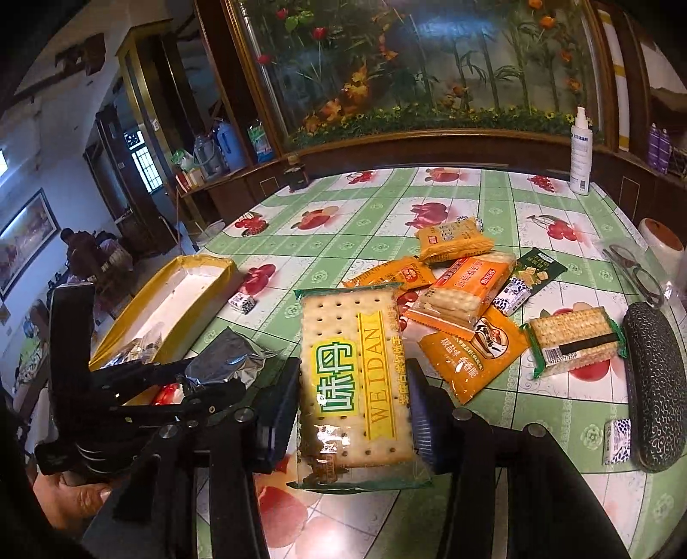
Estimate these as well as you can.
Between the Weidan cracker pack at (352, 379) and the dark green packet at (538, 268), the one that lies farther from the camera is the dark green packet.
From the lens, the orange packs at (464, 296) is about 8.0 inches away.
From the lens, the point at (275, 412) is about 3.0 inches away.
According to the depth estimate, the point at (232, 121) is 49.0 inches from the camera.
